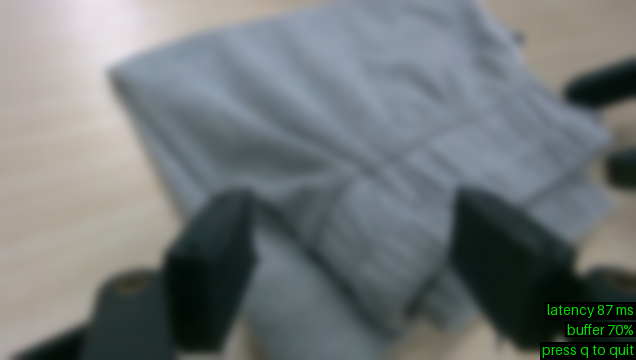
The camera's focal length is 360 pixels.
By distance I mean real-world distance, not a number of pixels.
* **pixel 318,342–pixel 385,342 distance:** 26 mm
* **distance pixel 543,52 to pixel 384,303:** 301 mm
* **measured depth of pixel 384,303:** 104 mm
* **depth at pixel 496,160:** 152 mm
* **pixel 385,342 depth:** 118 mm
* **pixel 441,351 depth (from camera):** 132 mm
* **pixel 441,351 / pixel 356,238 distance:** 59 mm
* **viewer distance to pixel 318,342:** 107 mm
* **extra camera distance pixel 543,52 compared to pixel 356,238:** 183 mm
